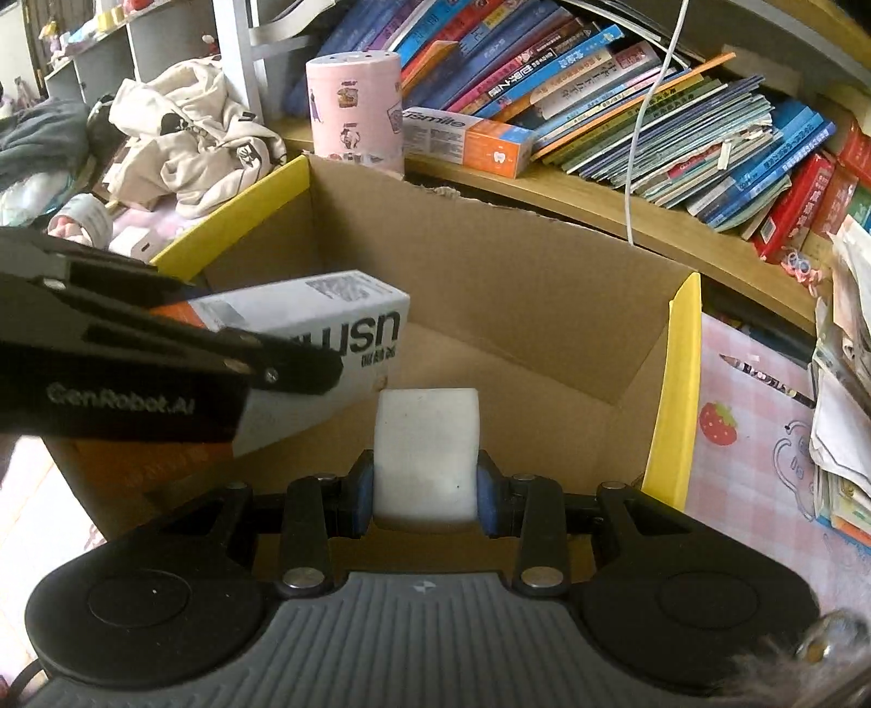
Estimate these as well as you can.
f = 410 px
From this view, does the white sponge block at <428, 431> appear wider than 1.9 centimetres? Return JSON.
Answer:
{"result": true}
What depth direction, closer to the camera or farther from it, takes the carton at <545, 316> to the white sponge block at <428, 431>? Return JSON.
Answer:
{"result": "closer"}
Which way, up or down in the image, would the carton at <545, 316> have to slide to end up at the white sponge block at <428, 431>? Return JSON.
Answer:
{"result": "down"}
